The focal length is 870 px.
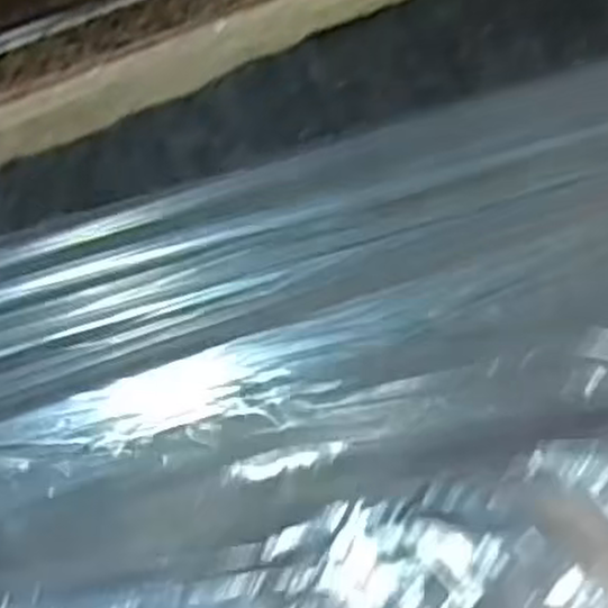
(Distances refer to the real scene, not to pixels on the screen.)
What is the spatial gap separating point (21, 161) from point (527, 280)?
0.212 meters

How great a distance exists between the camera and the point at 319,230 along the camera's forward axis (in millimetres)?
346

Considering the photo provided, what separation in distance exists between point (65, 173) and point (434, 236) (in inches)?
6.07

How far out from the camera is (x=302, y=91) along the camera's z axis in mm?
387

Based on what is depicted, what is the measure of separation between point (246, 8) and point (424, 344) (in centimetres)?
19.2

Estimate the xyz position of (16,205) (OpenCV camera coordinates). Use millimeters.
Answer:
(-119, -41, 358)

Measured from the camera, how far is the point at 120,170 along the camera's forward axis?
36.9cm

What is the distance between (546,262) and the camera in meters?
0.344

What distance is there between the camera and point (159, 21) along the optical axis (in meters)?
0.393

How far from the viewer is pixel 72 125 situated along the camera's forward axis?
383 mm

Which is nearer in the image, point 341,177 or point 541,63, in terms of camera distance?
point 341,177

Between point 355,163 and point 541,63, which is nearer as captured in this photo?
point 355,163

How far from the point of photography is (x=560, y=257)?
0.345 metres

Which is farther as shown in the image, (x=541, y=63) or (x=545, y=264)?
(x=541, y=63)

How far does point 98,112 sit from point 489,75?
171 mm

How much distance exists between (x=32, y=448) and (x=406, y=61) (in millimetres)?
230

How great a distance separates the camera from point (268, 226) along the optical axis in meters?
0.345

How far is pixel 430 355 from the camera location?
1.011ft

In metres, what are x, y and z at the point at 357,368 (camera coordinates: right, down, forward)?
(0.019, 0.023, 0.308)

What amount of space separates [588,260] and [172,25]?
0.674ft

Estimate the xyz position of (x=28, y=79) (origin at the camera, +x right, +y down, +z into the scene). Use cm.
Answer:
(-12.1, -9.8, 38.4)
